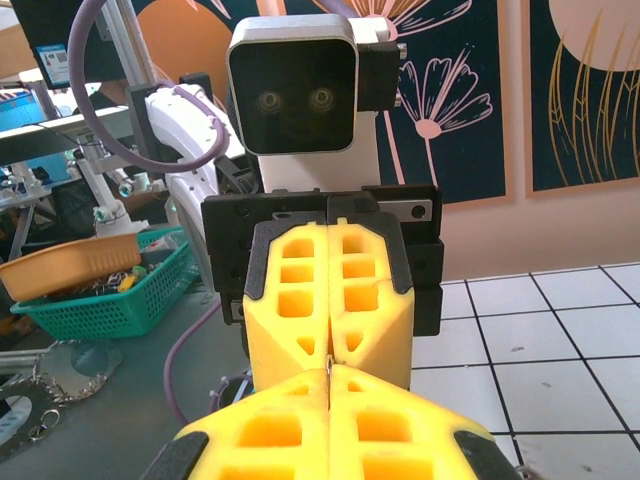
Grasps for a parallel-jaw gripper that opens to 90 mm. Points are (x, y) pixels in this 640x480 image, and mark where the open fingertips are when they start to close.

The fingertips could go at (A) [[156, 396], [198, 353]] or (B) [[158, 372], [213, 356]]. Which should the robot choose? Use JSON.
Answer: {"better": "B", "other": "finger_hits_object"}

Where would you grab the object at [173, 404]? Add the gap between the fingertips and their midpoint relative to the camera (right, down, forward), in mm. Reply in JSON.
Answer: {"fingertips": [[149, 377], [207, 369]], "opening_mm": 65, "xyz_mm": [-146, 134, 407]}

